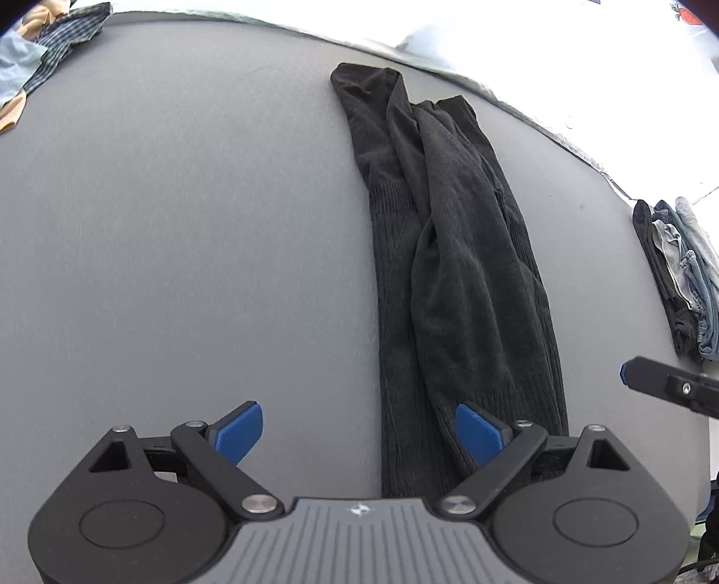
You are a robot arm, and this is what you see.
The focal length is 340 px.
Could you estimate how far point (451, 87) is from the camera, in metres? 0.461 metres.
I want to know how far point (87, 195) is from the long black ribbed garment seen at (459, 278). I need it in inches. 11.4 inches.
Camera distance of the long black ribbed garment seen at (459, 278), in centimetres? 22.6 centimetres.
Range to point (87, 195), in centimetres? 19.2 centimetres.
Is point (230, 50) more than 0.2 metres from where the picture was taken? Yes.
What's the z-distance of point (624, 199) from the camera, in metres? 0.610 metres.
